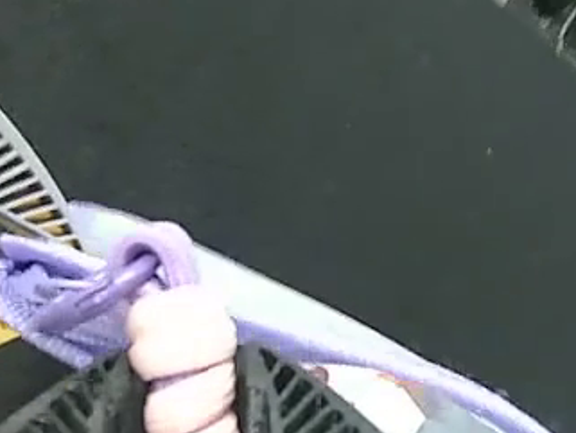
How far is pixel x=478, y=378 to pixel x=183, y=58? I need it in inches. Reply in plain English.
That's roughly 8.2 inches.
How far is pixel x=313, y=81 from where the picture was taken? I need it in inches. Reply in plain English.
Roughly 16.9 inches.
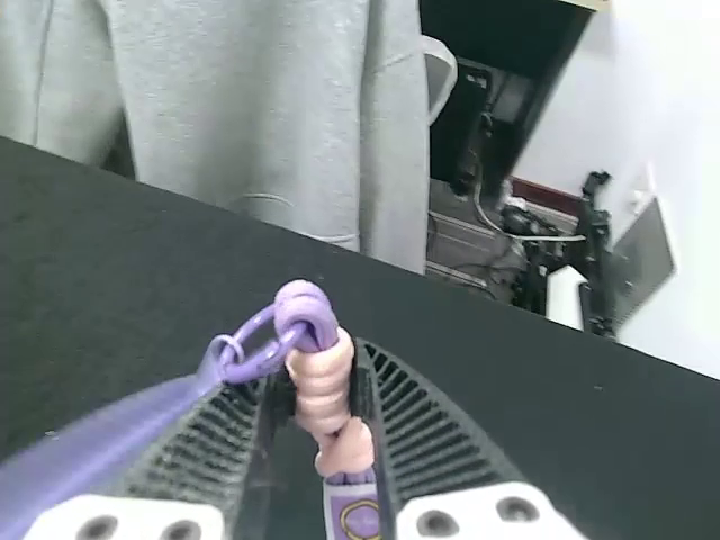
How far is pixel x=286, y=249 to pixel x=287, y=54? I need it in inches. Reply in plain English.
That's roughly 7.9 inches.
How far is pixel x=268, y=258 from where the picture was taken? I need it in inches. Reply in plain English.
Roughly 16.6 inches.
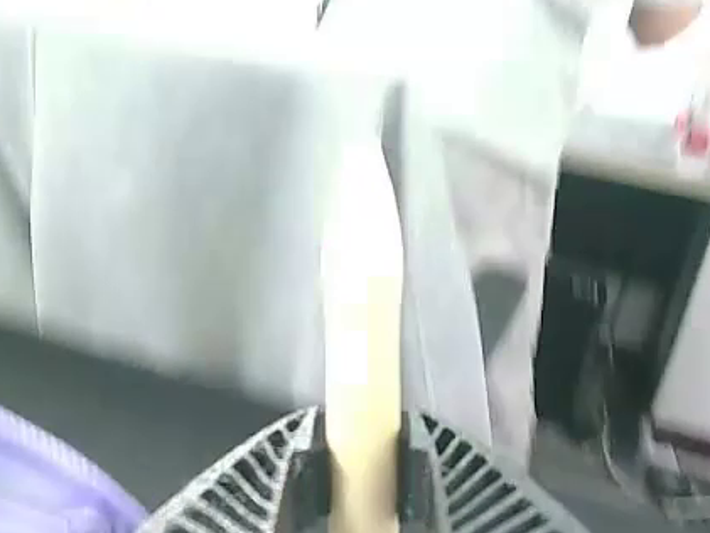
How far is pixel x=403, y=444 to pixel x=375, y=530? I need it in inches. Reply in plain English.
That's roughly 0.6 inches.
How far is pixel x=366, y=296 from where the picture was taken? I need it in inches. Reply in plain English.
Roughly 4.5 inches.
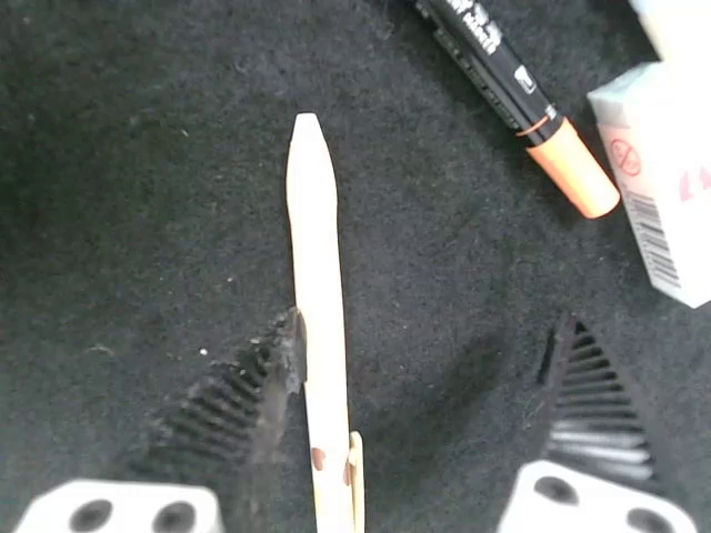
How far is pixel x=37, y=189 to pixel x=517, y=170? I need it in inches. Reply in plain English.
That's roughly 4.5 inches.
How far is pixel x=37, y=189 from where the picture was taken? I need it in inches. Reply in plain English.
Roughly 4.4 inches.
